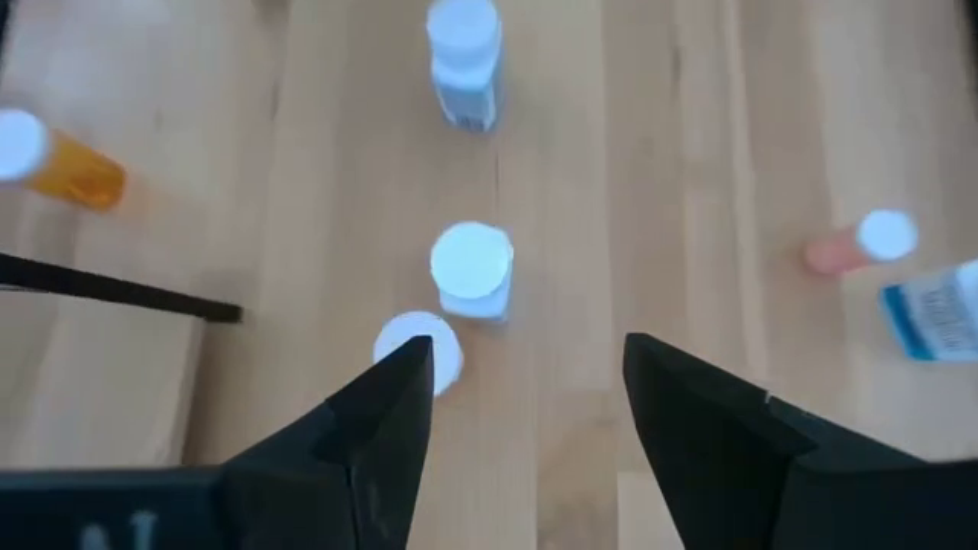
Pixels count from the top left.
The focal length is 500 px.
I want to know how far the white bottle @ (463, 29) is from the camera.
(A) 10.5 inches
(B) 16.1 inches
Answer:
A
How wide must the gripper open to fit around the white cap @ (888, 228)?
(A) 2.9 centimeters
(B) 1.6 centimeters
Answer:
A
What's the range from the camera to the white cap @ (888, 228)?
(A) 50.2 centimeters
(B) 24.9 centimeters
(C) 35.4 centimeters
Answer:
B
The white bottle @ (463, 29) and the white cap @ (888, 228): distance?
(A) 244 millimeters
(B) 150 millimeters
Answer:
A
